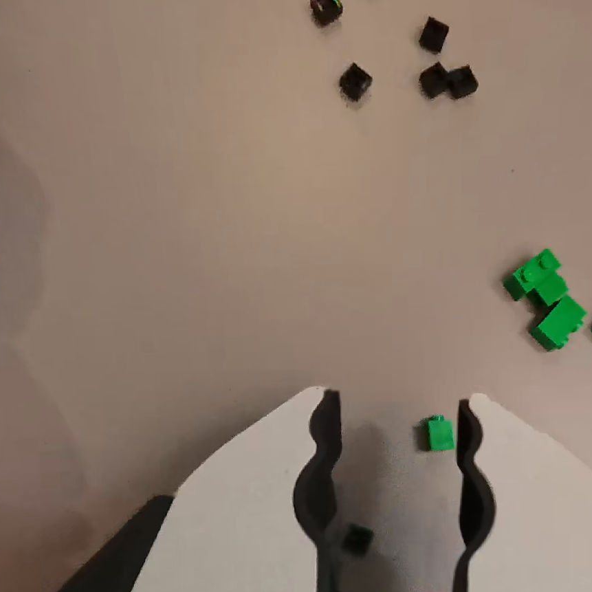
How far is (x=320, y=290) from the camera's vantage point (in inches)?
7.40

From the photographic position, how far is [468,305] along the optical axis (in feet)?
0.609

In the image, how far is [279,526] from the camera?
82mm

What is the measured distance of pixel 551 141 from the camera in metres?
0.205

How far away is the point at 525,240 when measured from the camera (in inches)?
7.59
